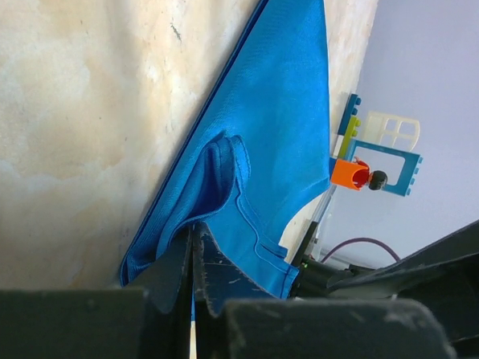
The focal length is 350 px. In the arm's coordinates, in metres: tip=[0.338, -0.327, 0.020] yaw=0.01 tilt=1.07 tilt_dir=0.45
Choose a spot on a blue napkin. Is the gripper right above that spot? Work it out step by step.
Blue napkin: pixel (250, 169)
Going straight down, the gripper lands at: (179, 225)
Offset right in the image ≈ 0.064 m
Offset up in the image ≈ 0.003 m
Image right, in the arm's axes = (cos(yaw), sin(yaw)) = (cos(0.01), sin(0.01)) = (1.000, 0.010)
Image up, in the arm's axes = (-sin(yaw), cos(yaw)) = (-0.010, 1.000)
Move = offset right × image right + offset up × image up = 0.064 × (1.000, 0.010) + 0.003 × (-0.010, 1.000) = (0.064, 0.004) m
New position = tip + move = (0.338, -0.327) + (0.064, 0.004) = (0.402, -0.323) m
Distance to move = √(0.064² + 0.004²) = 0.064 m
Lined up (within 0.02 m)? 0.064 ≥ 0.02, so no
